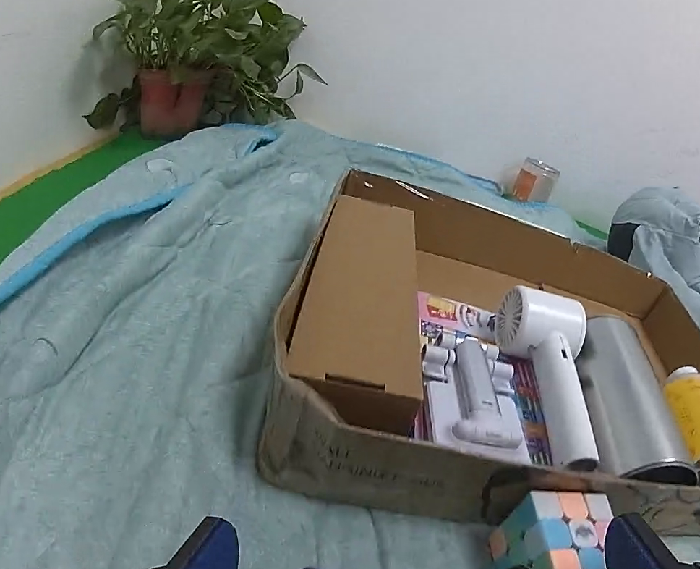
Question: Which is the more distant of the point at (x=646, y=313) and the point at (x=483, y=431)?
Options: the point at (x=483, y=431) | the point at (x=646, y=313)
Answer: the point at (x=646, y=313)

Question: Would you say the point at (x=77, y=400) sits under 20 cm away from the camera?
Options: Yes | No
Answer: No

Question: Depth estimate for the point at (x=60, y=235), please.
Options: 37.6 cm | 69.8 cm
Answer: 37.6 cm

Question: What is the distance between the camera and the point at (x=234, y=479)?
Options: 12.1 cm | 24.8 cm
Answer: 24.8 cm

